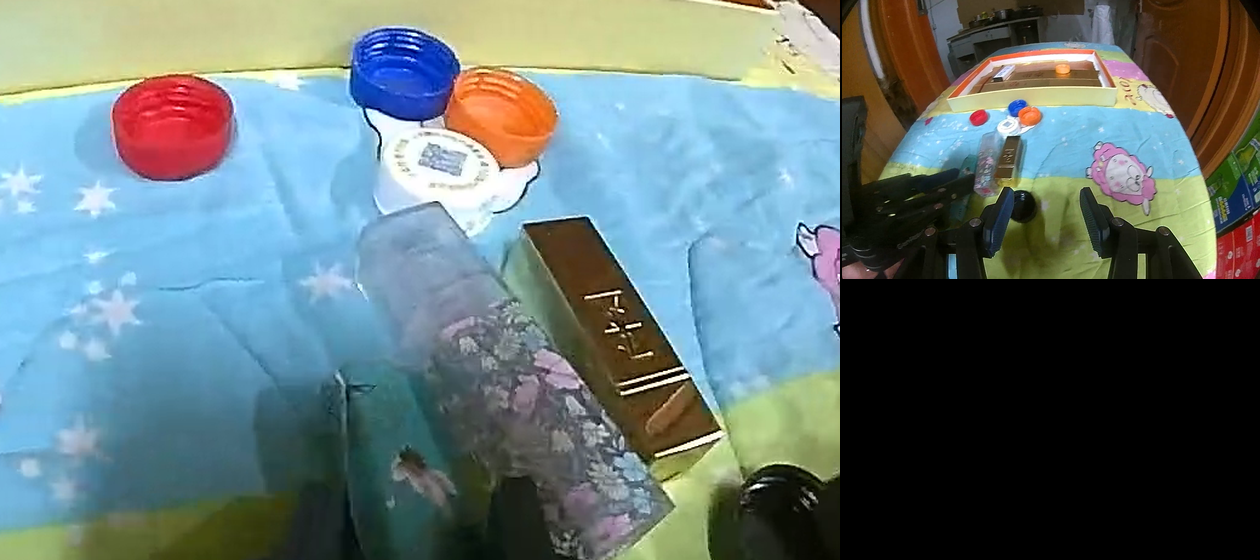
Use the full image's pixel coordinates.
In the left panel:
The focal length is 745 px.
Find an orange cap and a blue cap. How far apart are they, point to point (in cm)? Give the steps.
Orange cap: at (501, 115), depth ~ 19.9 cm
Blue cap: at (404, 71), depth ~ 20.2 cm
Offset in the image plane ~ 3.0 cm
Depth offset = 20.2 - 19.9 = 0.3 cm
Total distance = sqrt(offset in the image plane**2 + depth offset**2) = sqrt(3.0**2 + 0.3**2) = 3.0 cm
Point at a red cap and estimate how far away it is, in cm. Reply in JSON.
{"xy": [174, 127], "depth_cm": 17.2}
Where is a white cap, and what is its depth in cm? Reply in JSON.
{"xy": [438, 173], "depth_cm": 17.3}
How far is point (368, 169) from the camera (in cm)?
18.5
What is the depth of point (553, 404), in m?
0.129
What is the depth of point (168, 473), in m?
0.127
